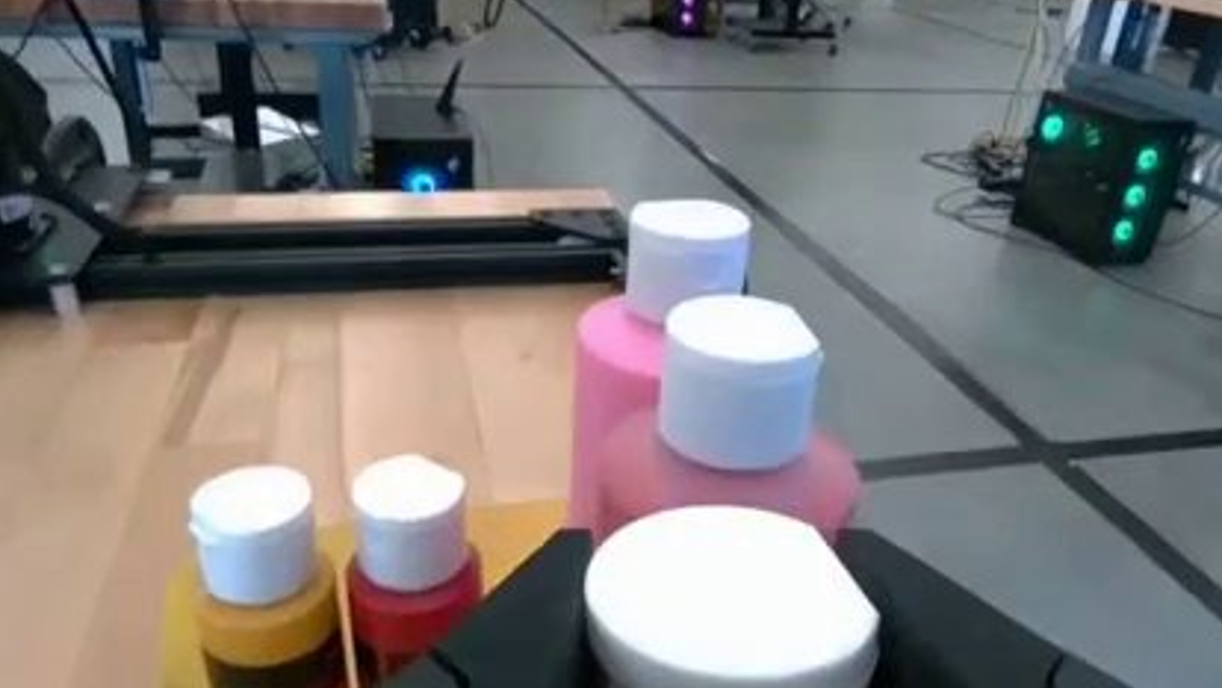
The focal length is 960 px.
### how wide is the white cap at 739,341, more than 0.01 m? Answer yes or no.
yes

### distance from camera to the white cap at 739,341 in m?
~0.163 m

